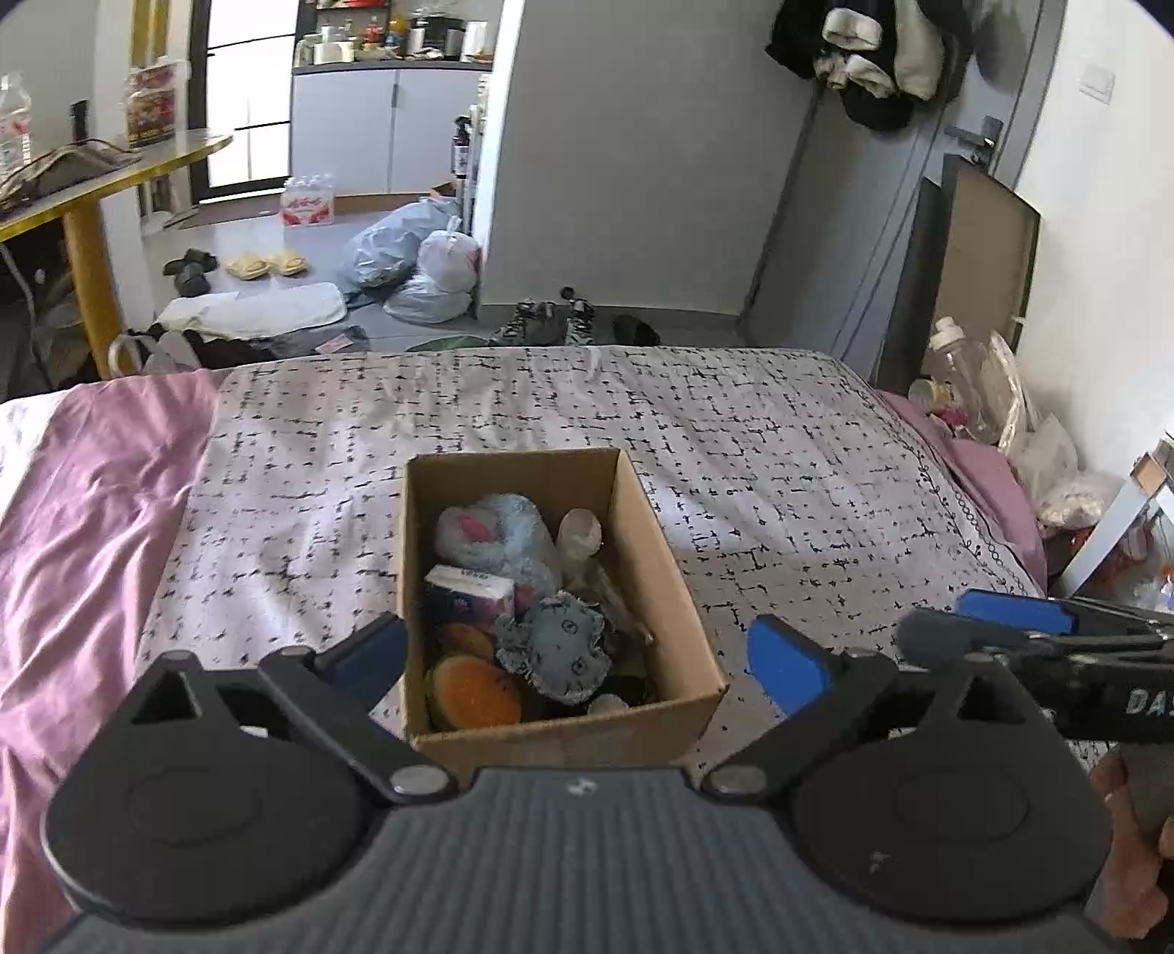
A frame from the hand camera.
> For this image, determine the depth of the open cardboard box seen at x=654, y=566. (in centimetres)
34.5 cm.
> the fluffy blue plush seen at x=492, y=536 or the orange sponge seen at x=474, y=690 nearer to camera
The orange sponge.
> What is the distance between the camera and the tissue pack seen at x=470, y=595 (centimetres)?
30.6 cm.
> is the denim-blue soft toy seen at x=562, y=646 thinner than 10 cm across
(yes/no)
Yes.
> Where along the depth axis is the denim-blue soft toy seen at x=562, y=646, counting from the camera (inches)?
12.2 in.
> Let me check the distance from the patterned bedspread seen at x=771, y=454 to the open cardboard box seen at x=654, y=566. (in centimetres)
31.6 cm.
